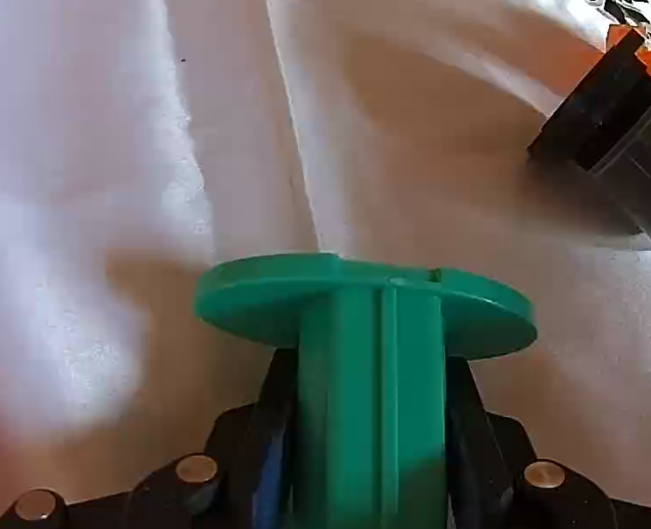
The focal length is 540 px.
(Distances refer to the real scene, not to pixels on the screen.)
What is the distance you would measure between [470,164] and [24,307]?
0.140 m

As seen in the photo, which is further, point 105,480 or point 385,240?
point 385,240

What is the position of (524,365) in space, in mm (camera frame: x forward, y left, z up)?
(135, -52, -28)

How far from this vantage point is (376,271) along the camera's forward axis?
99 mm

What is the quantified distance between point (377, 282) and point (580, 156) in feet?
0.309

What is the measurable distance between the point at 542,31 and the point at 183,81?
169 millimetres

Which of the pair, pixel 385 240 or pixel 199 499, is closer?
pixel 199 499

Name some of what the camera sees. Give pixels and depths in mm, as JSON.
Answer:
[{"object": "green spool", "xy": [372, 362], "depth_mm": 94}]

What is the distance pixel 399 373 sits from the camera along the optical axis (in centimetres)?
9.3

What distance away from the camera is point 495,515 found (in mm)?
70

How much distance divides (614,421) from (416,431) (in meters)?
0.076

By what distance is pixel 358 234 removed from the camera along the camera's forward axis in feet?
0.487

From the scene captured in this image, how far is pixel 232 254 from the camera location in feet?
0.457

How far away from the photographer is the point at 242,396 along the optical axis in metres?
0.120

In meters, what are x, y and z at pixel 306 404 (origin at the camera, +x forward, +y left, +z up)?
(0.096, 0.004, -0.025)

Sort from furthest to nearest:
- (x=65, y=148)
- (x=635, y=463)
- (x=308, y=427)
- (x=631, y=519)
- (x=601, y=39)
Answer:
(x=601, y=39)
(x=65, y=148)
(x=635, y=463)
(x=308, y=427)
(x=631, y=519)

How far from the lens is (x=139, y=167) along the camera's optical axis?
149 millimetres

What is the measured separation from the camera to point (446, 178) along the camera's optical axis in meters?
0.164
